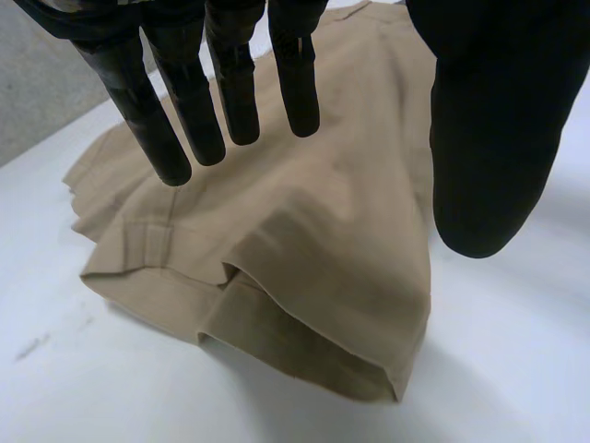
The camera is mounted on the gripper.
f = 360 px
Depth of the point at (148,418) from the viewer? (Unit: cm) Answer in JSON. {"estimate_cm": 20.8}
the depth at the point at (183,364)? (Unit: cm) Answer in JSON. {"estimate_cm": 22.6}
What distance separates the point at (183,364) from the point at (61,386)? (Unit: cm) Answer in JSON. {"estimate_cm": 9.4}
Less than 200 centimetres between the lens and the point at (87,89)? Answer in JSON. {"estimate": true}
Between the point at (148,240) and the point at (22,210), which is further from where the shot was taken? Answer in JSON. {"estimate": "point at (22,210)"}
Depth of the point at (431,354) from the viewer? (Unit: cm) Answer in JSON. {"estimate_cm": 18.2}
